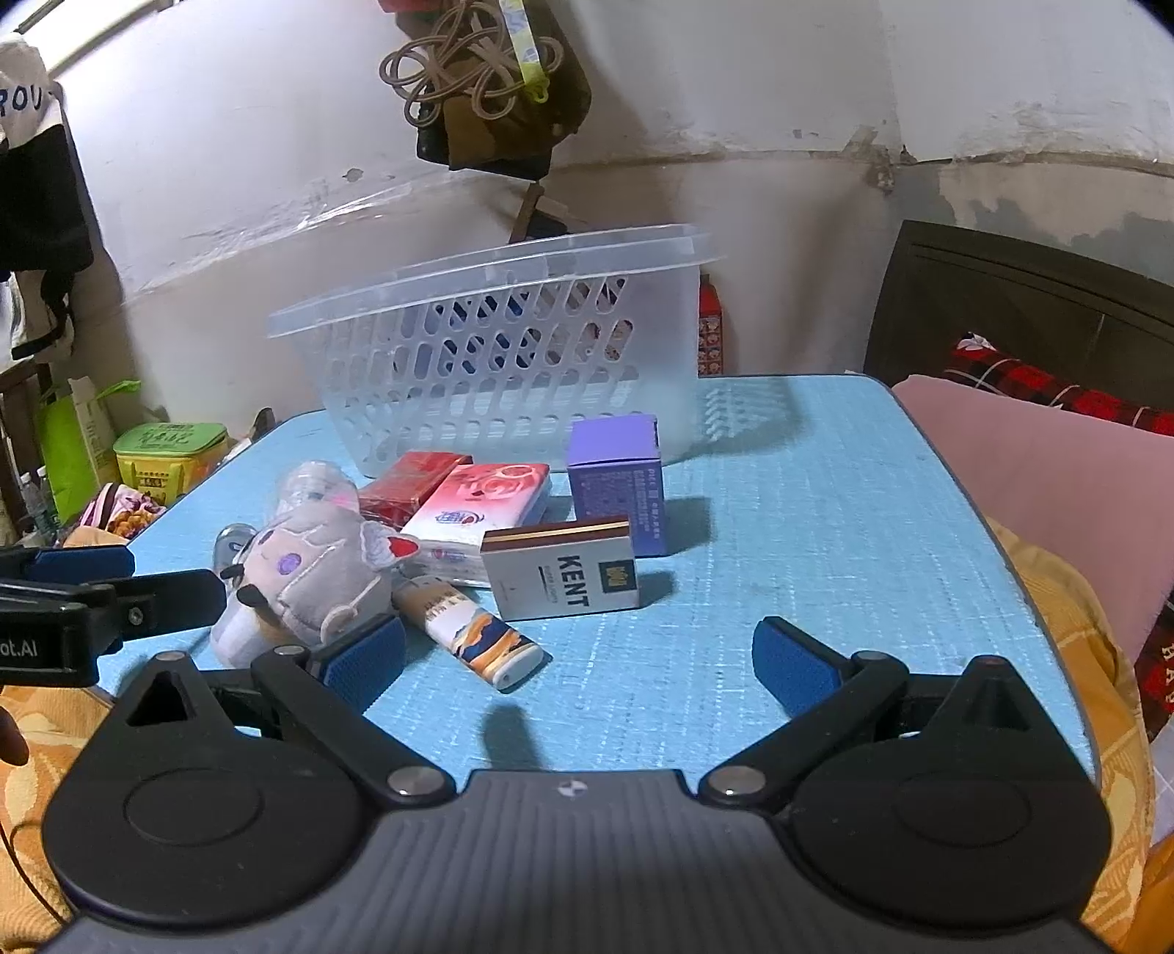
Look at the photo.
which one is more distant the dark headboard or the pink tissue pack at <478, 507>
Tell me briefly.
The dark headboard is farther.
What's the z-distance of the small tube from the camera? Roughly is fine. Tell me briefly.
The small tube sits about 8 inches away.
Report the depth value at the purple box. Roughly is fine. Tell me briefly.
Looks like 8 inches.
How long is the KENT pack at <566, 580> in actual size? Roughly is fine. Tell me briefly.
Roughly 2 inches at its longest.
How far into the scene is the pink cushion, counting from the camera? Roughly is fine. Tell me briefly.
The pink cushion sits about 20 inches away.
